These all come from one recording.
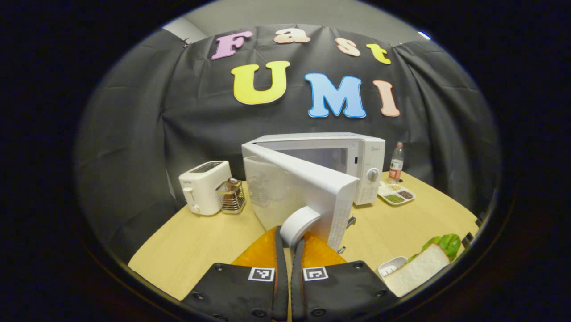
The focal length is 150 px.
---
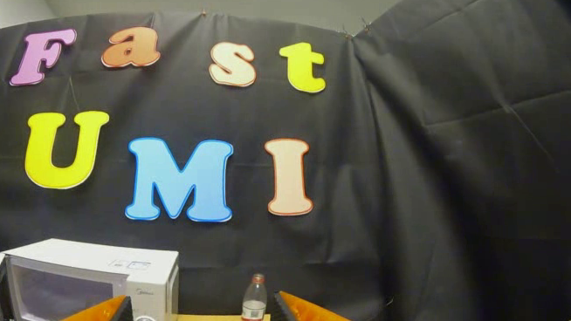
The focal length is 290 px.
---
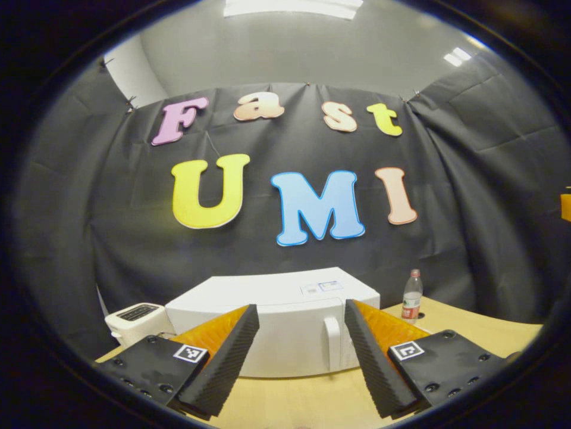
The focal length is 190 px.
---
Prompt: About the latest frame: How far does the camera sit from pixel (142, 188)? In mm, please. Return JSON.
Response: {"value_mm": 670}

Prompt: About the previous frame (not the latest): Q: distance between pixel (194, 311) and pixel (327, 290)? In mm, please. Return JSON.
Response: {"value_mm": 478}

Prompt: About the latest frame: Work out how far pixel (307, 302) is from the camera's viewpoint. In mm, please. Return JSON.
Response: {"value_mm": 312}

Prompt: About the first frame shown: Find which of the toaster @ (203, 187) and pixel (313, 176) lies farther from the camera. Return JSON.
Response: {"value": "toaster @ (203, 187)"}

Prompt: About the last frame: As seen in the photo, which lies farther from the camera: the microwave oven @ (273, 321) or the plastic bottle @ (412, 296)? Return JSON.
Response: {"value": "plastic bottle"}

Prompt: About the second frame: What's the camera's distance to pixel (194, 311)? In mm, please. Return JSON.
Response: {"value_mm": 762}

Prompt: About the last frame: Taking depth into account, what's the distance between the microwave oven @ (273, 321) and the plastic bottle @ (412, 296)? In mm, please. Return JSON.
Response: {"value_mm": 448}

